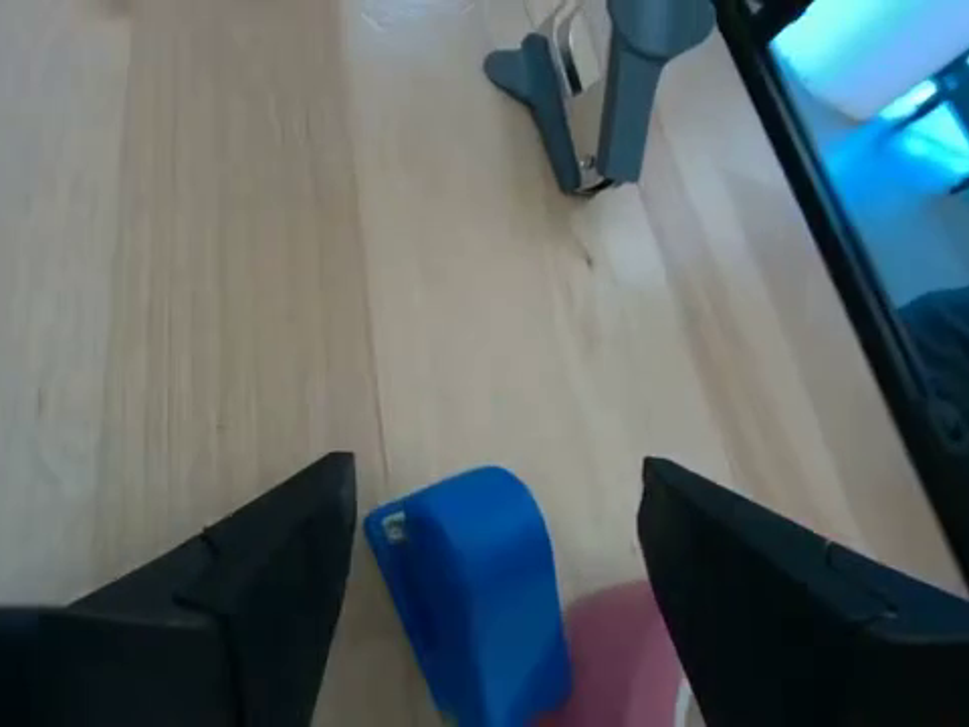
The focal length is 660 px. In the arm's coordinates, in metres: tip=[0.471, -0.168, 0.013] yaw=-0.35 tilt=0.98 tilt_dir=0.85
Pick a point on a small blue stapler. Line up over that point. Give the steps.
Small blue stapler: pixel (475, 576)
Spot straight below the gripper: (454, 507)
Error right in the image: about -0.011 m, ignoring height (the point only appears right of the landing spot because of the viewpoint)
Error up in the image: about -0.019 m
Image right, in the arm's axes = (cos(yaw), sin(yaw)) = (cos(-0.35), sin(-0.35)) = (0.939, -0.343)
Image up, in the arm's axes = (-sin(yaw), cos(yaw)) = (0.343, 0.939)
Move = error right * image right + error up * image up = -0.011 * (0.939, -0.343) + (-0.019) * (0.343, 0.939) = (-0.017, -0.014) m
Target = tip + move = (0.471, -0.168) + (-0.017, -0.014) = (0.454, -0.182) m
Length of the move = sqrt((-0.017)^2 + (-0.014)^2) = 0.022 m
Lined up to begin with (within 0.02 m)? 0.022 >= 0.02, so no
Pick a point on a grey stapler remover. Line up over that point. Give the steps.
Grey stapler remover: pixel (628, 112)
Spot straight below the gripper: (454, 507)
Error right in the image: about 0.036 m
Error up in the image: about 0.097 m
Image right, in the arm's axes = (cos(yaw), sin(yaw)) = (cos(-0.35), sin(-0.35)) = (0.939, -0.343)
Image up, in the arm's axes = (-sin(yaw), cos(yaw)) = (0.343, 0.939)
Move = error right * image right + error up * image up = 0.036 * (0.939, -0.343) + 0.097 * (0.343, 0.939) = (0.067, 0.079) m
Target = tip + move = (0.471, -0.168) + (0.067, 0.079) = (0.538, -0.089) m
Length of the move = sqrt(0.067^2 + 0.079^2) = 0.104 m
Lined up to begin with (within 0.02 m)? 0.104 >= 0.02, so no
